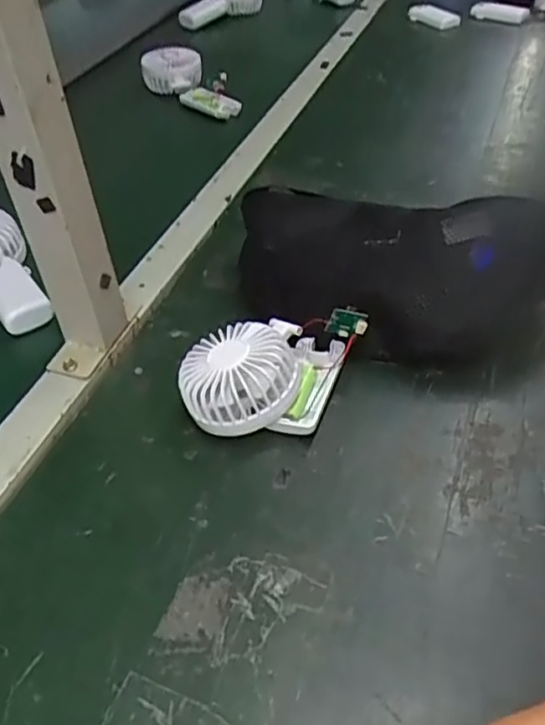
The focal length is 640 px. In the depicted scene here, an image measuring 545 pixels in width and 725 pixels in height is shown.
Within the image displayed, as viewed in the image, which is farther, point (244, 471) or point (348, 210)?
point (348, 210)

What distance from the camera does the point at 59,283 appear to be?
0.496m

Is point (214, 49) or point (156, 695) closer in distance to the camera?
point (156, 695)

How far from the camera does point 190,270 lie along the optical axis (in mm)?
617

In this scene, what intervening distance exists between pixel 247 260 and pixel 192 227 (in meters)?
0.111

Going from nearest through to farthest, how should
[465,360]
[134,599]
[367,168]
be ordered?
[134,599] < [465,360] < [367,168]

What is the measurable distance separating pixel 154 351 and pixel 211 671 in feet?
0.904

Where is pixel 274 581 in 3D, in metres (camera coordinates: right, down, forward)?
(0.001, 0.134, 0.390)

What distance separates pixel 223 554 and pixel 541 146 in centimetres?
64.3

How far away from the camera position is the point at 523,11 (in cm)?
114.3

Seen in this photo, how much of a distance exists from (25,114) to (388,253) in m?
0.284

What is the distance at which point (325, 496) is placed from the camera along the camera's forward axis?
0.430m

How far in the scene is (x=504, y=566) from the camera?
384 mm

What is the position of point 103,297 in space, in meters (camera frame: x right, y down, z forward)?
(-0.135, -0.052, 0.514)

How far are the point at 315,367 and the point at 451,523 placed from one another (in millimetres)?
168

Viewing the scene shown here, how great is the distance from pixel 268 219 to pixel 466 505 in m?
0.309

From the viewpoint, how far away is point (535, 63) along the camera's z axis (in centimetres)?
101.3

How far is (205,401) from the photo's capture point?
1.487 feet

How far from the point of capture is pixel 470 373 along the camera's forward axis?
0.504m

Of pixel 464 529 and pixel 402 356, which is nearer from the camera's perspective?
pixel 464 529

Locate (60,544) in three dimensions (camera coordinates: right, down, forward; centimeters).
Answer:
(-14.0, 12.1, 42.4)

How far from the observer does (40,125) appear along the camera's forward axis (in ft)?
1.367

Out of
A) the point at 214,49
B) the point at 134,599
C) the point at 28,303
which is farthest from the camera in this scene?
the point at 214,49
